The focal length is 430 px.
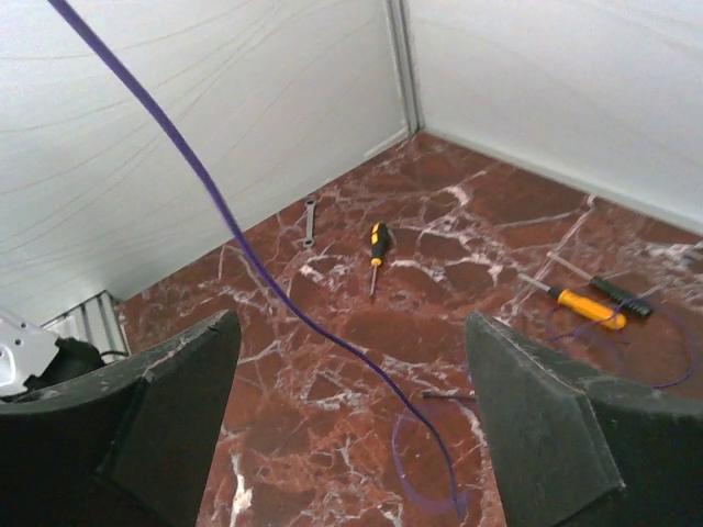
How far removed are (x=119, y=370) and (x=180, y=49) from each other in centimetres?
71.1

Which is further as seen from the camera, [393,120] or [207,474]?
[393,120]

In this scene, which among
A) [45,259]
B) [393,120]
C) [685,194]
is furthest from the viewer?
[393,120]

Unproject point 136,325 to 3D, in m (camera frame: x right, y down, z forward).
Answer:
(-0.350, 0.094, 0.689)

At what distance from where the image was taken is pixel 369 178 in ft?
2.768

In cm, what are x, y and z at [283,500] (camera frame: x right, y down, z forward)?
(-7.2, 23.8, 43.6)

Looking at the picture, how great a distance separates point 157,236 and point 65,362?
372 mm

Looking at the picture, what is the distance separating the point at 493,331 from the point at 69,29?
0.716 metres

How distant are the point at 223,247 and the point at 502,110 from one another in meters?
0.556

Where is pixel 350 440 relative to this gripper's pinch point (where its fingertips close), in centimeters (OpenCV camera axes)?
(0.2, 17.0, 31.6)

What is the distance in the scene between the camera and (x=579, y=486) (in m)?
0.071

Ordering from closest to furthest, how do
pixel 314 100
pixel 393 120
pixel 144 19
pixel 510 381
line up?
pixel 510 381
pixel 144 19
pixel 314 100
pixel 393 120

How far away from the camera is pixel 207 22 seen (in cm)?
66.6

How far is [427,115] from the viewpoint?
0.936 m

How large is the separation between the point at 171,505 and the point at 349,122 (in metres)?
0.873

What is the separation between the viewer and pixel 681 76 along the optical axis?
502 mm

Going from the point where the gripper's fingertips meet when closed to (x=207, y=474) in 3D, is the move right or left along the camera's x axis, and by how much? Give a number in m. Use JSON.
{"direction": "left", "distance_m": 0.034}

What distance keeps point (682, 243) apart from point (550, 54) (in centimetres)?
31.9

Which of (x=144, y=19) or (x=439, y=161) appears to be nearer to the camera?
(x=144, y=19)

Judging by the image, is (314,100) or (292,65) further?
(314,100)

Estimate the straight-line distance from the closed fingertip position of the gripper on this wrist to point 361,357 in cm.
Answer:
40.1

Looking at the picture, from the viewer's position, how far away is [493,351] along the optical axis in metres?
0.114

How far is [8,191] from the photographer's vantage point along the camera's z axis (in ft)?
2.056

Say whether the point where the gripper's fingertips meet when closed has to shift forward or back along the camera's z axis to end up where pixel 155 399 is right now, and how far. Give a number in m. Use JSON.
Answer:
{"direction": "back", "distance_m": 0.063}

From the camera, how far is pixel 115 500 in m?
0.073

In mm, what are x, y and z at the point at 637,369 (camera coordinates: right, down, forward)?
(297, 108, 447)

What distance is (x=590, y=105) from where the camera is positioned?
2.015 feet
